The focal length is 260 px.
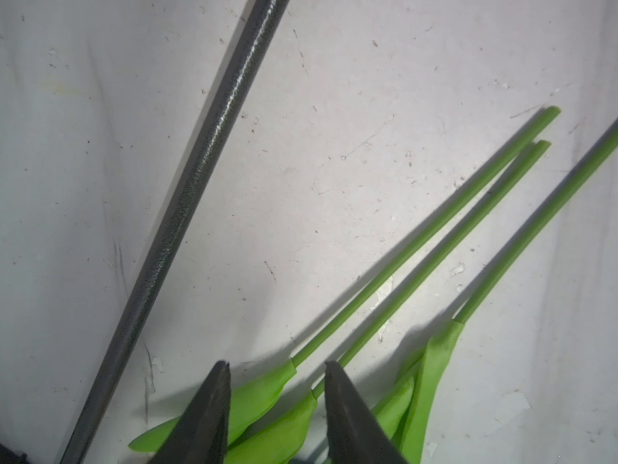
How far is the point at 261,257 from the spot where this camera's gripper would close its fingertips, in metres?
0.064

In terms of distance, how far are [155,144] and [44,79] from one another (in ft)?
0.238

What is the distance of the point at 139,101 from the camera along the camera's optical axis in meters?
0.131

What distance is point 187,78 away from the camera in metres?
0.130

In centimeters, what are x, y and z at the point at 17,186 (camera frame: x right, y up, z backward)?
(-17.8, 2.6, -13.8)

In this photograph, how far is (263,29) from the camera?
0.123 meters

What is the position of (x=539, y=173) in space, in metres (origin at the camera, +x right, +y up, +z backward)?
(0.110, 0.027, -0.139)

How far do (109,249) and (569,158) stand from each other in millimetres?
247

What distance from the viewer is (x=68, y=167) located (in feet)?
0.449

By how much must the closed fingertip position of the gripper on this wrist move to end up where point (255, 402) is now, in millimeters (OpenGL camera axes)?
(-20, -41, -50)

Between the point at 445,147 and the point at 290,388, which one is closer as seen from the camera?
the point at 445,147

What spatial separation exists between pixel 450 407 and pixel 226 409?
0.448 feet

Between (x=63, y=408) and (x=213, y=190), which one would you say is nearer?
(x=213, y=190)

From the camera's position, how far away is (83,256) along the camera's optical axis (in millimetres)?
145

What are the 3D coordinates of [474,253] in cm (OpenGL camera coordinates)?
(8.4, -1.0, -14.5)

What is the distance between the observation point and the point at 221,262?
0.479ft

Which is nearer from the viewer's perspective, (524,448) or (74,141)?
(74,141)

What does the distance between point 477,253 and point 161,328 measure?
7.25 inches

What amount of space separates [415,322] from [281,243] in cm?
8.4

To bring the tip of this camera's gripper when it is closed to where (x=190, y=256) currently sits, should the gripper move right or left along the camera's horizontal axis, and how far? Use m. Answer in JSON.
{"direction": "left", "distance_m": 0.059}

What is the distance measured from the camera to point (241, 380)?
0.519 feet

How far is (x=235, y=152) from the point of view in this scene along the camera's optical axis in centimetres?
13.6

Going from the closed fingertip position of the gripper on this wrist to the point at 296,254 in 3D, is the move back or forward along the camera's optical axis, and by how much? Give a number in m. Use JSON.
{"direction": "forward", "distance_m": 0.050}

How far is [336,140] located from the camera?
136mm

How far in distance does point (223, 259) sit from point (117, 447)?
15.1 cm
